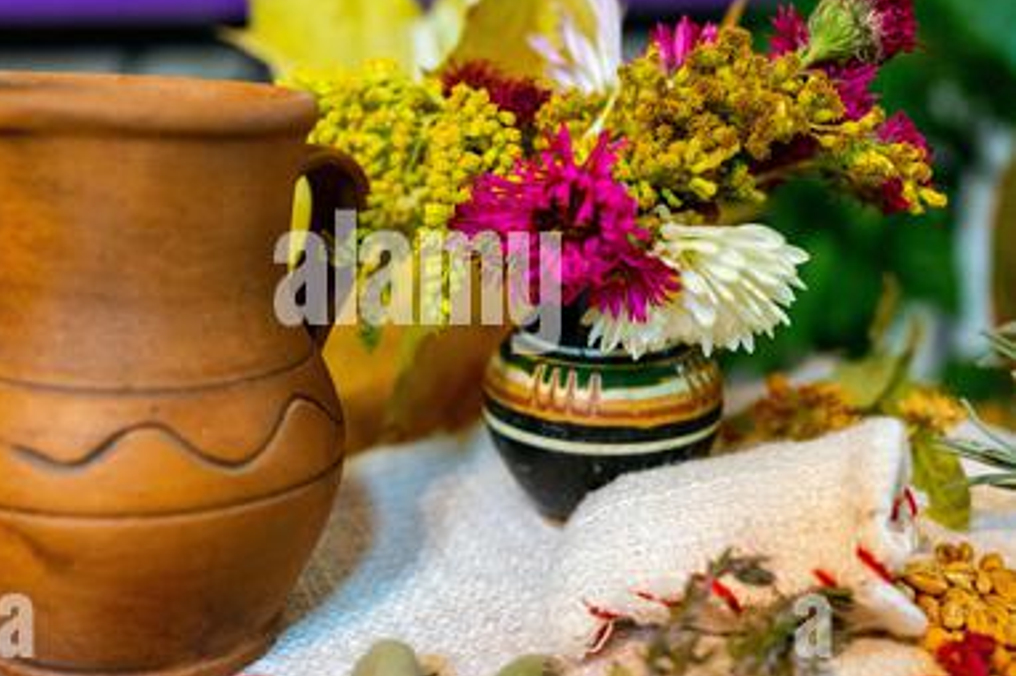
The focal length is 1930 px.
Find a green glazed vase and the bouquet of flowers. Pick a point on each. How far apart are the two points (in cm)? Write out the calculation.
Green glazed vase: pixel (594, 413), depth ≈ 74.5 cm
Bouquet of flowers: pixel (642, 153), depth ≈ 69.9 cm
Offset in the image plane ≈ 9.8 cm
Depth offset = 74.5 - 69.9 = 4.6 cm
Straight-line distance = √(offset in the image plane² + depth offset²) = √(9.8² + 4.6²) = 10.8 cm
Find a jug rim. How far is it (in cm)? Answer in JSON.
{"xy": [123, 105], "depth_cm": 60.8}
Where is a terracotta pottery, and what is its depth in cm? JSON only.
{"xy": [126, 381], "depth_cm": 62.5}
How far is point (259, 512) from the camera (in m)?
0.637
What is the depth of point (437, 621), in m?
0.713
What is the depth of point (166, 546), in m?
0.621
